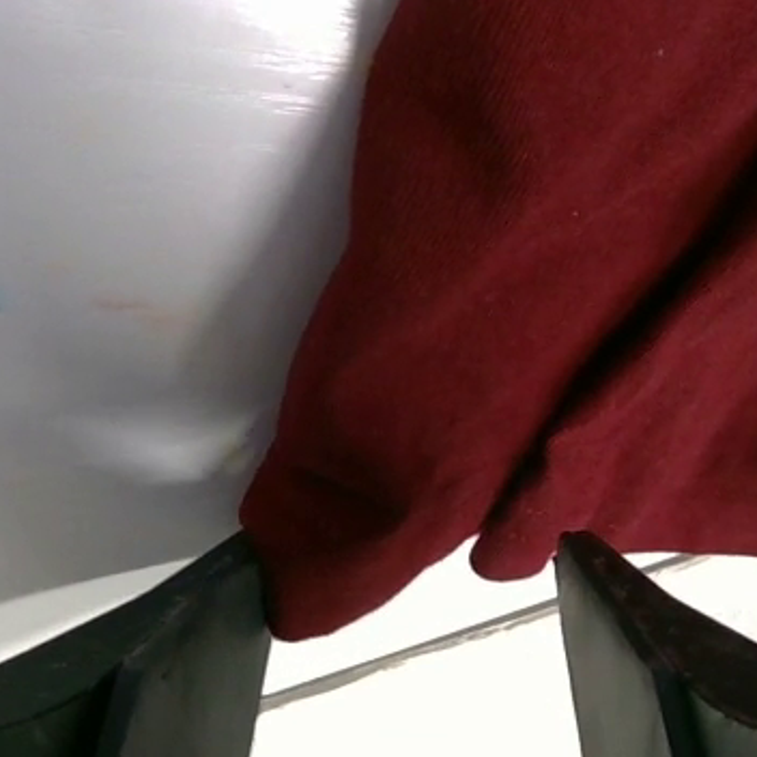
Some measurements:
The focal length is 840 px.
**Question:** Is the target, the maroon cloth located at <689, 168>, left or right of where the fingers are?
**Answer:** Right.

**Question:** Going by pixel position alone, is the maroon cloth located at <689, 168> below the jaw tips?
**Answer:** No.

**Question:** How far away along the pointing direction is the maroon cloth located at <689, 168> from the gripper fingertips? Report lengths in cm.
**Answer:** Looks like 2.7 cm.

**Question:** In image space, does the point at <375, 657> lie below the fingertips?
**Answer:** Yes.

